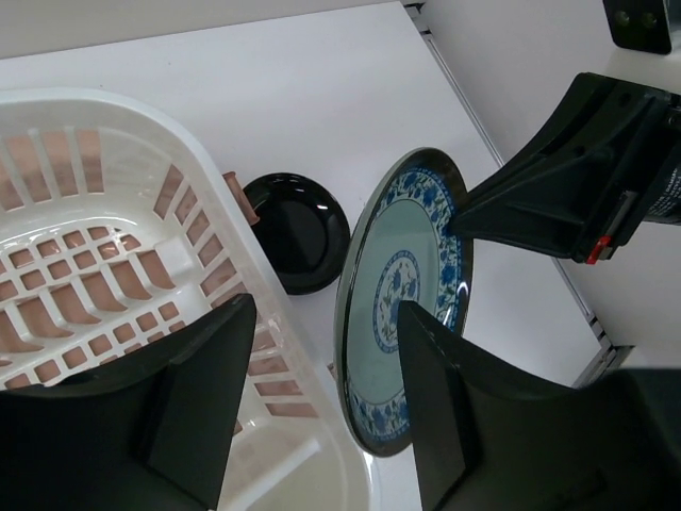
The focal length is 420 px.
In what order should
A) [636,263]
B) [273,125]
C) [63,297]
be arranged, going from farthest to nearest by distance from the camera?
1. [636,263]
2. [273,125]
3. [63,297]

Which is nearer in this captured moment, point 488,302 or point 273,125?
point 273,125

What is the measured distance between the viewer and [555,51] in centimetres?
64.3

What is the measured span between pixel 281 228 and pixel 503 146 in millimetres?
491

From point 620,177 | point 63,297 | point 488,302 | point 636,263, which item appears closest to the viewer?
point 620,177

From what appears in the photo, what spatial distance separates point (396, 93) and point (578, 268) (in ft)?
1.492

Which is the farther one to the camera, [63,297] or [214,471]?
[63,297]

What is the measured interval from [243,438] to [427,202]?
0.312 m

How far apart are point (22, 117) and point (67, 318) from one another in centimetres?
15.9

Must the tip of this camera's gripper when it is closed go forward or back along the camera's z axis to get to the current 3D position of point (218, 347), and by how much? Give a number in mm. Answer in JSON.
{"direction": "back", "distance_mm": 39}

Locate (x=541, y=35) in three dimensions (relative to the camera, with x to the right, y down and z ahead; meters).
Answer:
(0.315, -0.351, 0.649)

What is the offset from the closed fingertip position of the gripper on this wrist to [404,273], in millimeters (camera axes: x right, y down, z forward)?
(39, -10, 68)

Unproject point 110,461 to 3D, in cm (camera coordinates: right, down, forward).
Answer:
(-3.4, 3.0, 6.2)

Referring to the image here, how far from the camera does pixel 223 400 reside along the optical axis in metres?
0.115

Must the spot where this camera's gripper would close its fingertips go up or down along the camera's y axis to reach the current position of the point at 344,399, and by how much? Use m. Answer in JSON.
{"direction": "down", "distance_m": 0.039}

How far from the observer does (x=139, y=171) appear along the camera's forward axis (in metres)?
0.356

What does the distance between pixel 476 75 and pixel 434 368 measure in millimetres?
792

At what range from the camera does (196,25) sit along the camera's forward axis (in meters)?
0.518

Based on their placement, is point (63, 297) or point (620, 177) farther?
point (63, 297)

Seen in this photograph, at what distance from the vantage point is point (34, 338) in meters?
0.329

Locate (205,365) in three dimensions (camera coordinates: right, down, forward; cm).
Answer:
(-3.3, 2.6, 10.1)

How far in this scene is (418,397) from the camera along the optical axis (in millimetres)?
107

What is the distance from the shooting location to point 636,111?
0.213 meters

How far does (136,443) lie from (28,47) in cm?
51.5

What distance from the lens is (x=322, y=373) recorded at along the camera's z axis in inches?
11.97

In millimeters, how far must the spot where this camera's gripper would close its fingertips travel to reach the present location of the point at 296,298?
344

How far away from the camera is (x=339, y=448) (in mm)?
318
